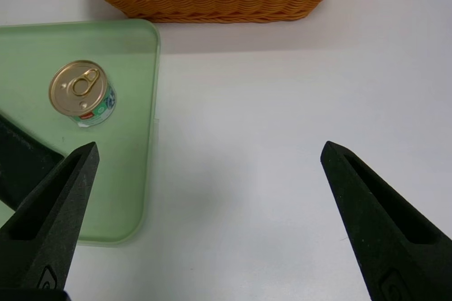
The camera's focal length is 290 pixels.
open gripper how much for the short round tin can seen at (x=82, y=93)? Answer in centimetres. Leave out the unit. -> 6.4
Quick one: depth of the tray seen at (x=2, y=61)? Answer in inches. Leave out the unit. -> 15.0
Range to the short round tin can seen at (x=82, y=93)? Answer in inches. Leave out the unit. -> 12.2
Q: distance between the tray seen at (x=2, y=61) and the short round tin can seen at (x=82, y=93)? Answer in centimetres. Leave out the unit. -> 16.0
